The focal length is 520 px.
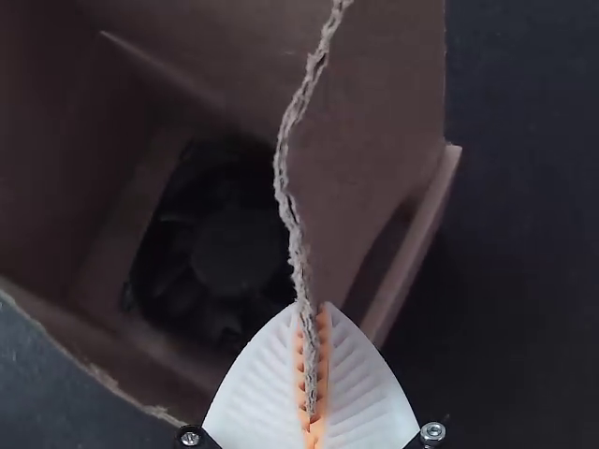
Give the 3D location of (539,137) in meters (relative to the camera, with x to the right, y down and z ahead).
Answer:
(0.117, -0.049, 0.232)

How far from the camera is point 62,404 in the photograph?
1.017 ft

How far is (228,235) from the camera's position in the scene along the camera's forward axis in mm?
239

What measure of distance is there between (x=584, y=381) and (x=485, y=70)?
170 millimetres

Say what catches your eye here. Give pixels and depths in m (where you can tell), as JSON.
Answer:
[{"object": "cardboard box", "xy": [55, 160]}, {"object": "cooling fan", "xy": [220, 253], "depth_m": 0.239}]

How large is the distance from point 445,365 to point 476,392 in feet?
0.07

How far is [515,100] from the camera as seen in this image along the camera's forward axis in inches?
9.27

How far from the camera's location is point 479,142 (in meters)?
0.24

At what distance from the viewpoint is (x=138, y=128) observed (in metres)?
0.27

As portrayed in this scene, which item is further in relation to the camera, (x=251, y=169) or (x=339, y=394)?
(x=251, y=169)

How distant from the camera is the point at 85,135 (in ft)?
0.76

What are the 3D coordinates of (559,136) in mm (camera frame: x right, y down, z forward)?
(128, -51, 228)

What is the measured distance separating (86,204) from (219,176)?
3.19 inches

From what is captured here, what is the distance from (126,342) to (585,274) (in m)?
0.25

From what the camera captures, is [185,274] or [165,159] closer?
[185,274]

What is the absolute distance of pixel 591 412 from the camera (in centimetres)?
21.7

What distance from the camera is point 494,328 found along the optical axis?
0.23 metres

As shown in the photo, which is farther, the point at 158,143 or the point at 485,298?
the point at 158,143
